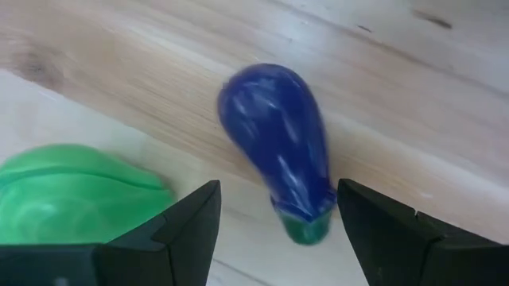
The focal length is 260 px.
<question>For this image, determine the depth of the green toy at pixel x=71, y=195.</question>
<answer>About 8.6 centimetres</answer>
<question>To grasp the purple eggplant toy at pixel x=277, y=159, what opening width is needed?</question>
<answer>About 2.8 centimetres</answer>
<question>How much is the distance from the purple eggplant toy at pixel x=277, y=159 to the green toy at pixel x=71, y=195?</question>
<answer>About 7.0 centimetres</answer>
